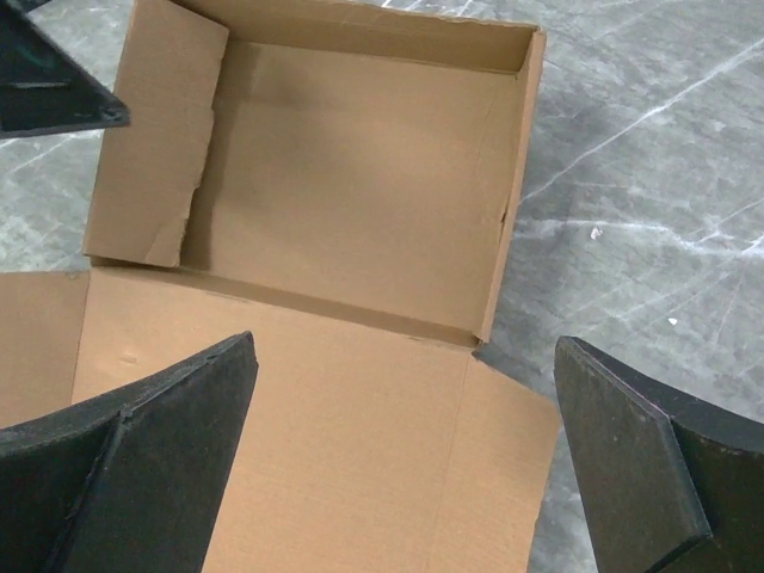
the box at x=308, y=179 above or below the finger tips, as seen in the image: above
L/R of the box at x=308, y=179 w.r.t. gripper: left
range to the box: 38.7 cm
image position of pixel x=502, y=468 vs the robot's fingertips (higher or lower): lower
